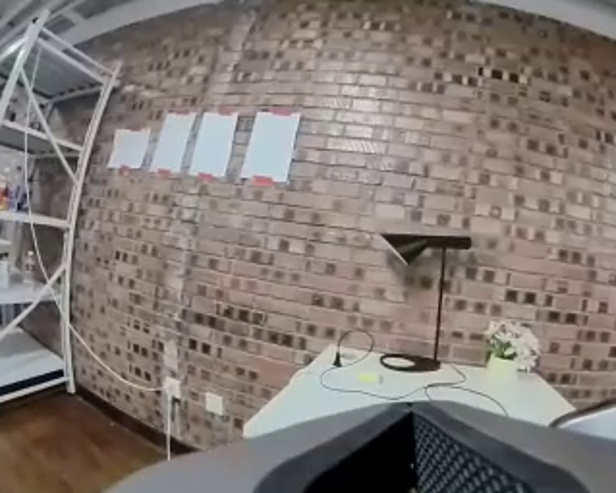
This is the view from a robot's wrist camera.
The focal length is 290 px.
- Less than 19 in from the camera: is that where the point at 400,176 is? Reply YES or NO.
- NO
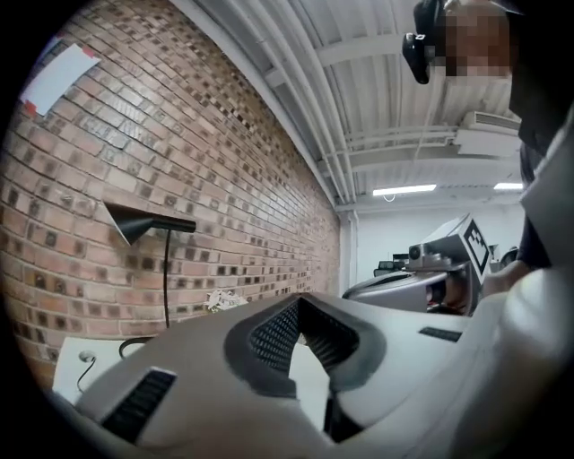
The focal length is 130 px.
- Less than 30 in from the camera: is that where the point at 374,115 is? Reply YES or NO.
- NO
